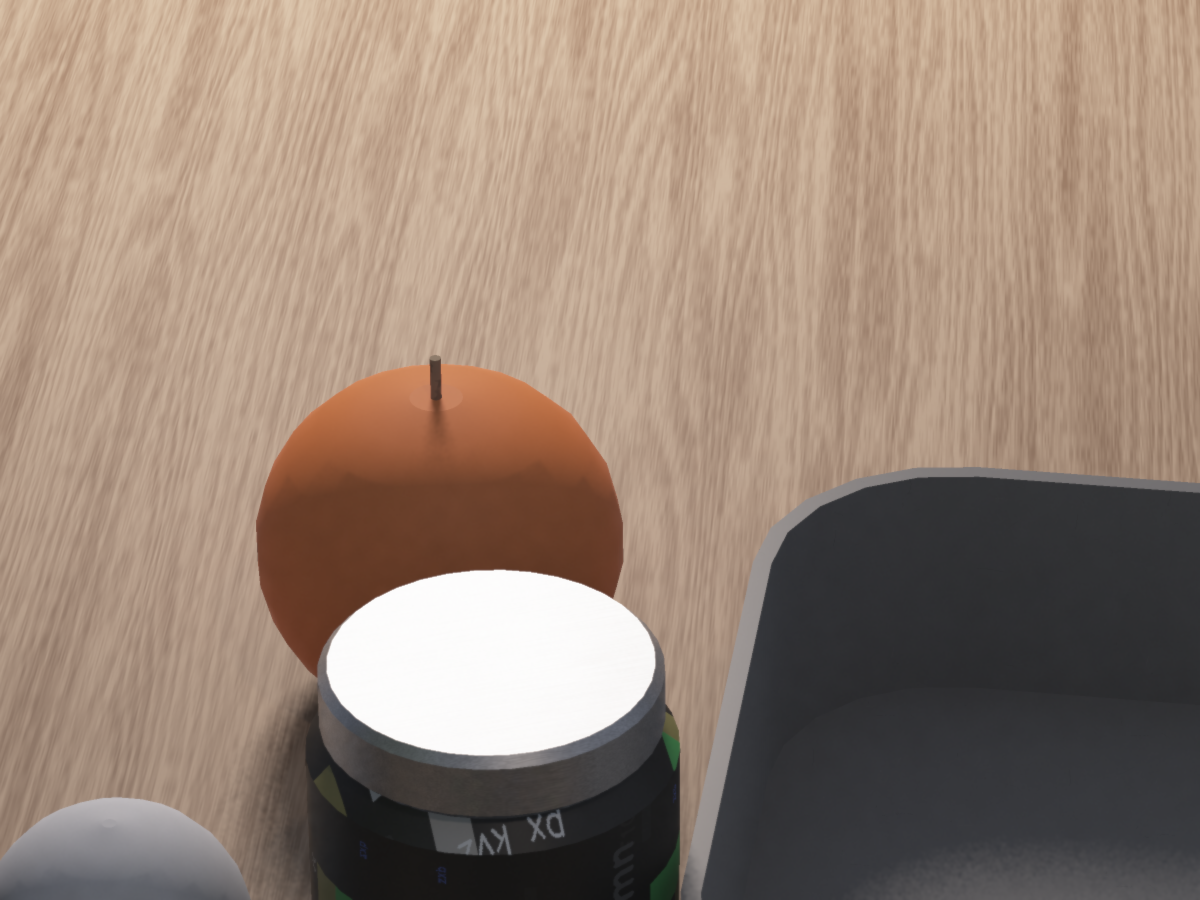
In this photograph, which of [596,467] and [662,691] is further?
[596,467]

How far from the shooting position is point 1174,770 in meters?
1.134

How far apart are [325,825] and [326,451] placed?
147 mm

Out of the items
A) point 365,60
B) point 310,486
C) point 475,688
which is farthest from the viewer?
point 365,60

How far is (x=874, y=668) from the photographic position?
115.6 cm

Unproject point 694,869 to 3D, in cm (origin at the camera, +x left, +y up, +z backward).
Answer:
(-1.9, -8.3, -100.9)

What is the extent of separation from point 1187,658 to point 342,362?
0.833 ft

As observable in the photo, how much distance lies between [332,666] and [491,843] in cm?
5.0

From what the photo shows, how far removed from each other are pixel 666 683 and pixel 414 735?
0.199 m

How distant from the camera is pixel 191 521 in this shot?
4.034 feet

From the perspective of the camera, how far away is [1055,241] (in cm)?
134.4

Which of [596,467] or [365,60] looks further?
[365,60]

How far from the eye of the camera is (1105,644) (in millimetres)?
1151

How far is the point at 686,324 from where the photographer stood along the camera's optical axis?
51.51 inches

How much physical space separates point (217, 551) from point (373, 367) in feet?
0.302

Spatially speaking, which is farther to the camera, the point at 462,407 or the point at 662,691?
the point at 462,407

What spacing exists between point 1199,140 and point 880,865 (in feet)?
1.153

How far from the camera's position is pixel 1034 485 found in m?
1.132

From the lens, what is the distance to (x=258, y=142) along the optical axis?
1393 mm

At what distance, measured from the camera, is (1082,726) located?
114.9 centimetres

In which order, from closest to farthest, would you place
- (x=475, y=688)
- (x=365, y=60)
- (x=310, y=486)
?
(x=475, y=688), (x=310, y=486), (x=365, y=60)

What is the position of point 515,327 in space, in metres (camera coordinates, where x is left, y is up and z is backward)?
(0.022, 0.031, -1.308)

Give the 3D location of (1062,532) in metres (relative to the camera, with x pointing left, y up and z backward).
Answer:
(-0.103, -0.018, -1.137)
